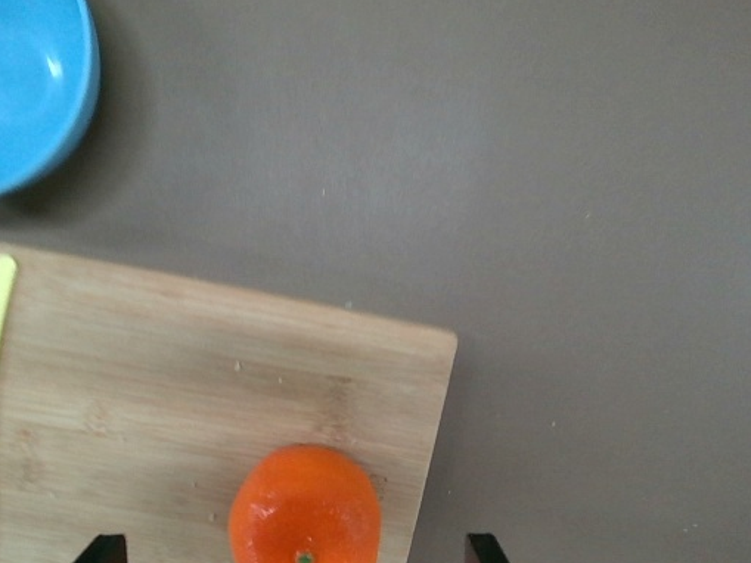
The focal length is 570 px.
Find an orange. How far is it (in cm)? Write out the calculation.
Position in the image: (304, 523)
Endpoints: (229, 525), (381, 525)
Size in the image = 381 − 229 = 152 px
Actual size ≈ 7.2 cm
Depth = focal length × actual size / size in the image = 570 × 7.2 / 152 = 27.0 cm
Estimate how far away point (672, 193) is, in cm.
31.2
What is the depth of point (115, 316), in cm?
29.5
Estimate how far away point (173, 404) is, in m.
0.30
